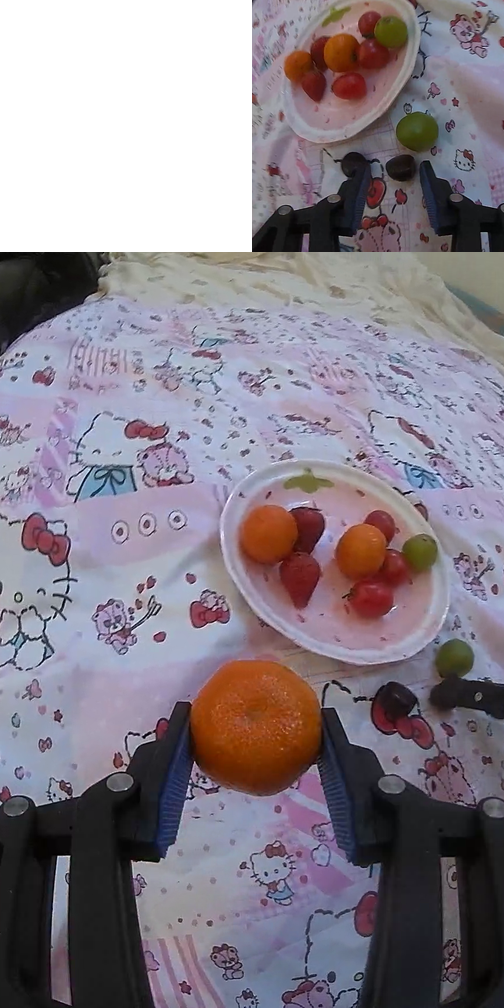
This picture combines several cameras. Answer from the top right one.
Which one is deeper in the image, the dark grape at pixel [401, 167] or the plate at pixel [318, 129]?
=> The plate.
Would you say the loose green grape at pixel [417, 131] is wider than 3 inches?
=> No.
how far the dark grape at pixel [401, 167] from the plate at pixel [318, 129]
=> 4.0 inches.
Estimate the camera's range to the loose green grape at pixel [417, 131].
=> 4.9 inches.
